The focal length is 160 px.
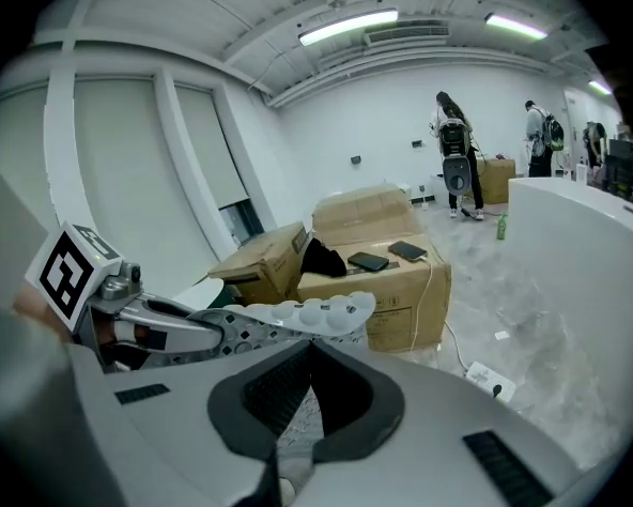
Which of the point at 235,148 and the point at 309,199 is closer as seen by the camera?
the point at 235,148

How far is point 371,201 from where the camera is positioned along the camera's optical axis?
0.817m

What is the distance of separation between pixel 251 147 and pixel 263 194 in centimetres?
64.4

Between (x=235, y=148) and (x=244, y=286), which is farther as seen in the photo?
(x=235, y=148)

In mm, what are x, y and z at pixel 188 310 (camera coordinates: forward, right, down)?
(154, -152, 67)

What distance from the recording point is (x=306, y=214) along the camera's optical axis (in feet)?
9.174

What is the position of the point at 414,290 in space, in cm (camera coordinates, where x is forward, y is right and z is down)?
(47.4, 32.1, 11.8)

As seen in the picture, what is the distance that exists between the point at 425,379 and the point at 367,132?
10.618 feet

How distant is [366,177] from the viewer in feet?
8.838

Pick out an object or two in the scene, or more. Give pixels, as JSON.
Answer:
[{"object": "mat", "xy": [317, 315]}]

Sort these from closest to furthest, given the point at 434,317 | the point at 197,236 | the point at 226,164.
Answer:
1. the point at 434,317
2. the point at 197,236
3. the point at 226,164

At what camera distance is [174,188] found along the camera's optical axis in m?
0.920

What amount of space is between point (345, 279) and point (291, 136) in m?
3.203

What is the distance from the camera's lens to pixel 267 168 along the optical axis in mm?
1988

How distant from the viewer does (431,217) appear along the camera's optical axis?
6.152 feet

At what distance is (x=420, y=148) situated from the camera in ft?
7.220

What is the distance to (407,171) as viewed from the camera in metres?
2.434

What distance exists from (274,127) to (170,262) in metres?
2.662
